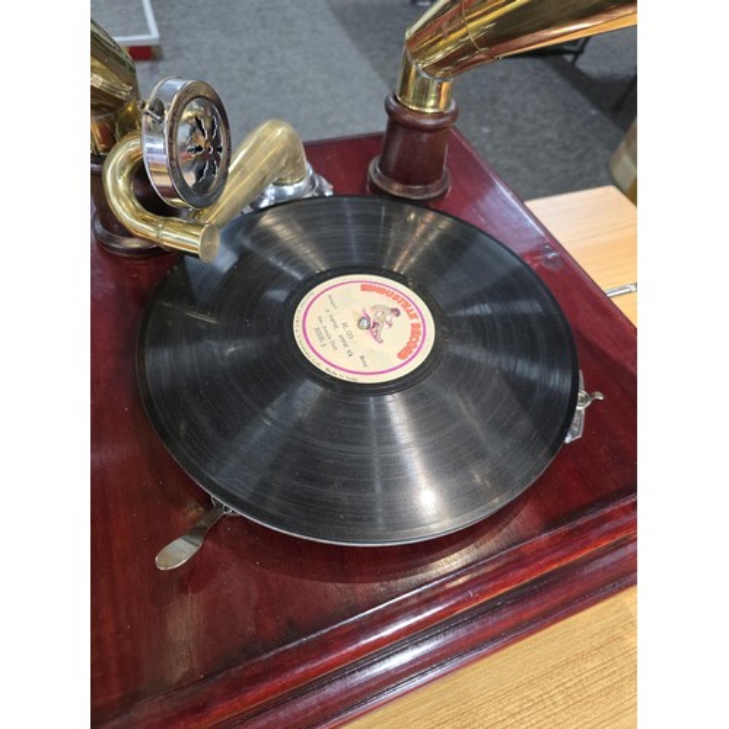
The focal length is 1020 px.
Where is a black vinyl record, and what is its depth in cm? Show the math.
Location: (360, 372)
Opposite edges: (137, 355), (575, 390)
Apparent size = √((575 − 137)² + (390 − 355)²) = 439 px
Physical size ≈ 24.9 cm
Depth = focal length × physical size ÷ apparent size = 1020 × 24.9 ÷ 439 = 57.9 cm
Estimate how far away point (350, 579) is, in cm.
52.7
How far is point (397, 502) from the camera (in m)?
0.529
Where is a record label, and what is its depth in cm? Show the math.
Location: (363, 328)
Opposite edges: (293, 320), (435, 336)
Apparent size = √((435 − 293)² + (336 − 320)²) = 143 px
Physical size ≈ 8.4 cm
Depth = focal length × physical size ÷ apparent size = 1020 × 8.4 ÷ 143 = 59.9 cm
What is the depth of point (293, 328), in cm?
59.8
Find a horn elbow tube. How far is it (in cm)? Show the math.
Location: (146, 219)
Opposite edges: (105, 161), (206, 261)
Apparent size = √((206 − 105)² + (261 − 161)²) = 142 px
Physical size ≈ 7.9 cm
Depth = focal length × physical size ÷ apparent size = 1020 × 7.9 ÷ 142 = 56.7 cm
